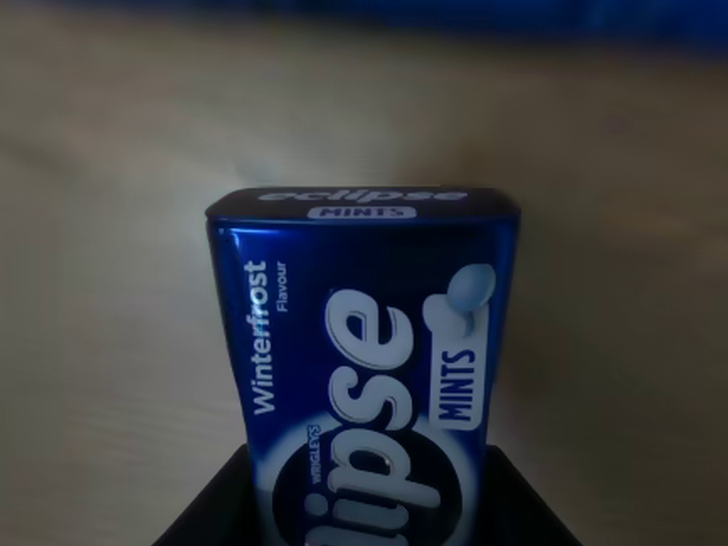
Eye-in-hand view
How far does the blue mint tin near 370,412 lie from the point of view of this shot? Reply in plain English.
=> 72 mm from the camera.
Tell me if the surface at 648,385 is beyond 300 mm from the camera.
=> No.
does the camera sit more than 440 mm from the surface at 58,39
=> No.
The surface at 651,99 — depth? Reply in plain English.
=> About 183 mm from the camera.
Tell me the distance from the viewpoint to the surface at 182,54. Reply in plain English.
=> I'd say 193 mm.
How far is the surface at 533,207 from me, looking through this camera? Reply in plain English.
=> Approximately 189 mm.
